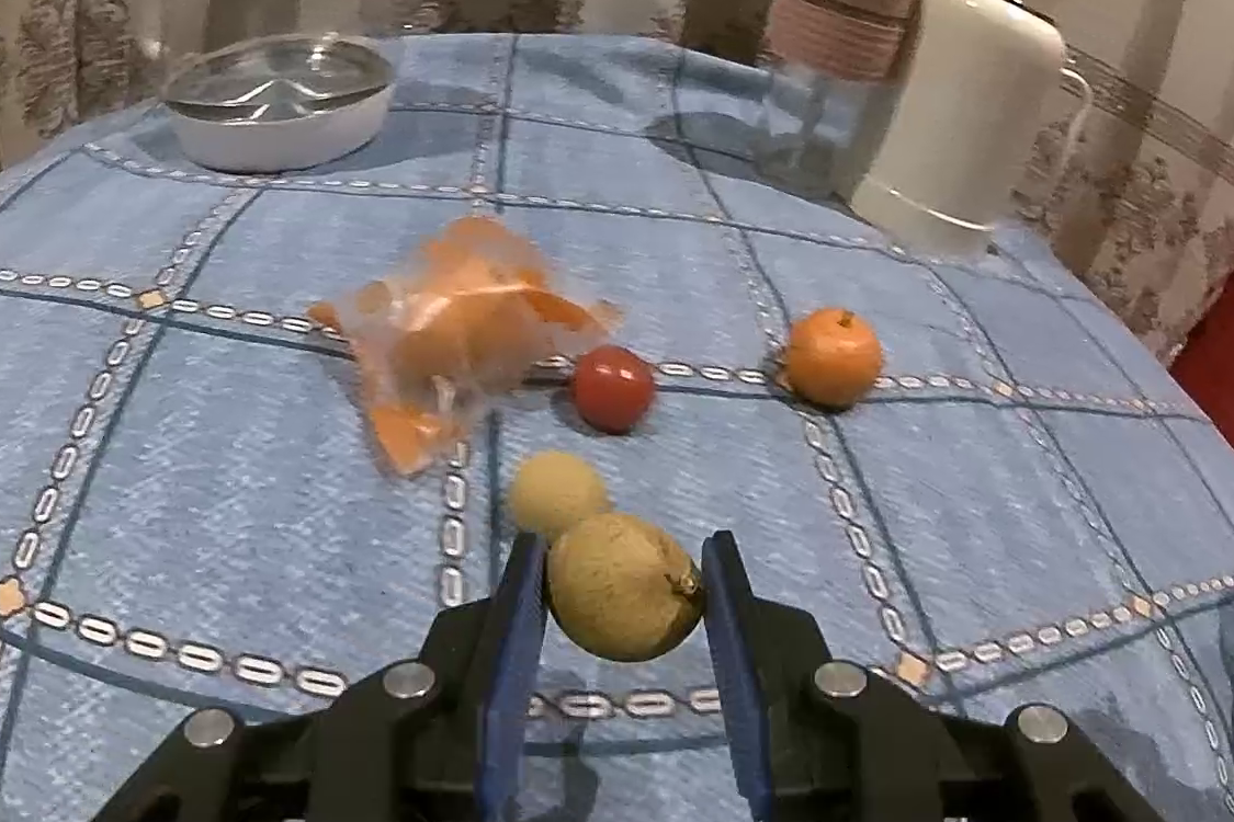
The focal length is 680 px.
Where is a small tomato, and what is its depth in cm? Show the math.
Location: (615, 388)
Edges: (590, 428), (630, 349)
Size in pixels = √((630 - 590)² + (428 - 349)²) = 89 px
True size ≈ 2.9 cm
Depth = focal length · true size / size in pixels = 680 · 2.9 / 89 = 22.2 cm
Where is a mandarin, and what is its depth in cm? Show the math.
Location: (835, 358)
Edges: (812, 406), (852, 312)
Size in pixels = √((852 - 812)² + (406 - 312)²) = 102 px
True size ≈ 4.0 cm
Depth = focal length · true size / size in pixels = 680 · 4.0 / 102 = 26.7 cm
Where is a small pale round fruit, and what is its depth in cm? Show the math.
Location: (561, 492)
Edges: (512, 514), (593, 467)
Size in pixels = √((593 - 512)² + (514 - 467)²) = 94 px
True size ≈ 2.5 cm
Depth = focal length · true size / size in pixels = 680 · 2.5 / 94 = 18.1 cm
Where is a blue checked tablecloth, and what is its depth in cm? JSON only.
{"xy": [83, 424], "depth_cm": 16.5}
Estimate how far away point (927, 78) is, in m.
0.373
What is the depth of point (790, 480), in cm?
22.5
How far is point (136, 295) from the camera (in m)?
0.213
